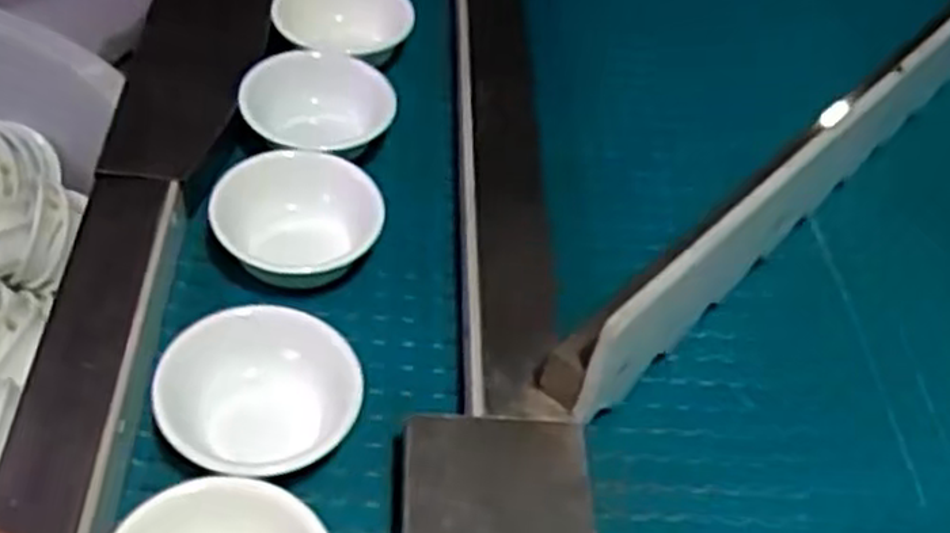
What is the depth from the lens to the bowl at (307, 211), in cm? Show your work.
Edges: (208, 219), (385, 219)
True size parallel to the image plane ≈ 12.0 cm
Apparent size = 385 − 208 = 177 px
Focal length ≈ 950 px
Distance = focal length × true size / apparent size = 950 × 12.0 / 177 = 64.4 cm
